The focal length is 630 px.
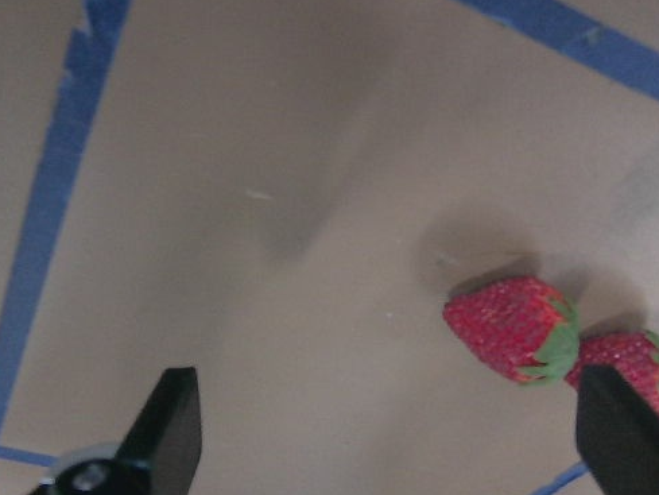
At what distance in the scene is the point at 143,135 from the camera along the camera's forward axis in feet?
0.51

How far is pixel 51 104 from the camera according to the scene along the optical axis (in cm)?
14.8

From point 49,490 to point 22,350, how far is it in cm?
12.7

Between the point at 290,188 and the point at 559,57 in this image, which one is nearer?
the point at 559,57

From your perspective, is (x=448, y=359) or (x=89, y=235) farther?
(x=448, y=359)

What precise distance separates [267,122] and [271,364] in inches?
3.84

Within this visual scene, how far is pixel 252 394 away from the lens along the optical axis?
0.760 feet

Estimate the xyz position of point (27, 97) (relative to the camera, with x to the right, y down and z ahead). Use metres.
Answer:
(-0.070, -0.035, 0.147)

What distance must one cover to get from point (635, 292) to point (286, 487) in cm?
17.0

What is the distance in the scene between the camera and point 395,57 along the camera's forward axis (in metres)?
0.14

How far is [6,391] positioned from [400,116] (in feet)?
0.56

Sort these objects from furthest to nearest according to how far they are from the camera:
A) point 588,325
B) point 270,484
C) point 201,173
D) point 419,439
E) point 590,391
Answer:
point 270,484
point 419,439
point 588,325
point 201,173
point 590,391

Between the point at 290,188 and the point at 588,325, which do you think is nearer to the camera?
the point at 290,188

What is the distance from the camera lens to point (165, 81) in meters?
0.14

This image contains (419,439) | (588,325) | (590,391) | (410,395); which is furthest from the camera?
(419,439)

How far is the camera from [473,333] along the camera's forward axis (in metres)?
0.19

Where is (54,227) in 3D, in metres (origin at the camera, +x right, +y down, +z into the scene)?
(-0.075, -0.006, 0.174)

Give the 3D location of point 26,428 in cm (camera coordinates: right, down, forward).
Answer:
(-11.5, 6.8, 24.3)

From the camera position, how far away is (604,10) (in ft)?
0.44

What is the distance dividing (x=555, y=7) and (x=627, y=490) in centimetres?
9.9

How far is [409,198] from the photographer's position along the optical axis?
0.17m

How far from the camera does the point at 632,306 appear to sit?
0.20m

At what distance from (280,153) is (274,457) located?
15.3cm
